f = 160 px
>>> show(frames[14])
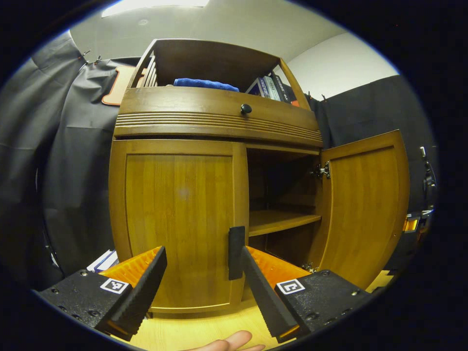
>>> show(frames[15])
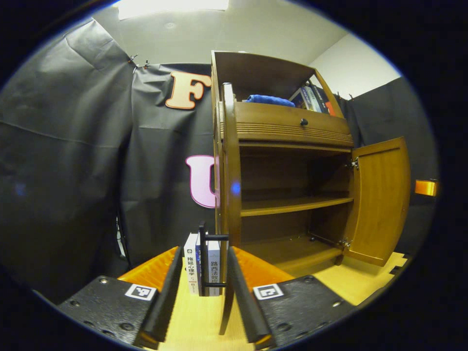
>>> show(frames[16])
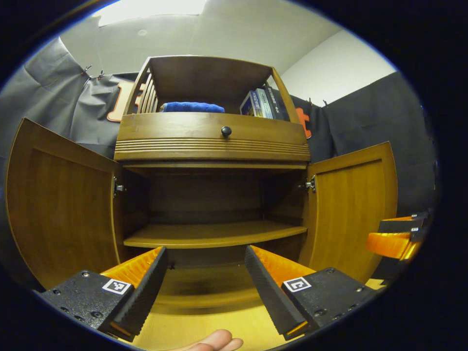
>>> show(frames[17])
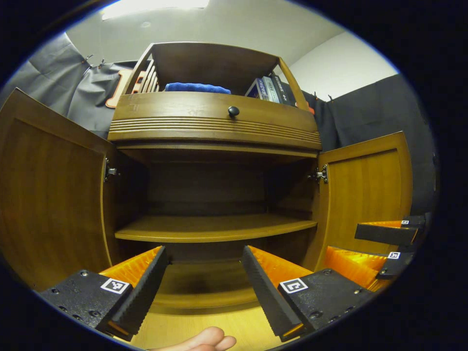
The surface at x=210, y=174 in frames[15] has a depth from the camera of 752 mm.
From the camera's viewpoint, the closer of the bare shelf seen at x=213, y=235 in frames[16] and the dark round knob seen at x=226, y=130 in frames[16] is the dark round knob.
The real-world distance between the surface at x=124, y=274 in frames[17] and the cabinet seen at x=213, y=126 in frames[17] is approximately 307 mm.
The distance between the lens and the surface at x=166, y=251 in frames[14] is 234 mm.
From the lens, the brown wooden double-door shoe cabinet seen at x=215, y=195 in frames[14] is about 282 mm away.
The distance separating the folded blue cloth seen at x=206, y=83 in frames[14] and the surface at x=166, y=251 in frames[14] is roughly 436 mm.
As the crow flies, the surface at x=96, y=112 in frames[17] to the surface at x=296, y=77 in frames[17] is 1550 mm.
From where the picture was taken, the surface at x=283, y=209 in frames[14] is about 584 mm away.
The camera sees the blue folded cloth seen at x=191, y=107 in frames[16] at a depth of 379 mm.
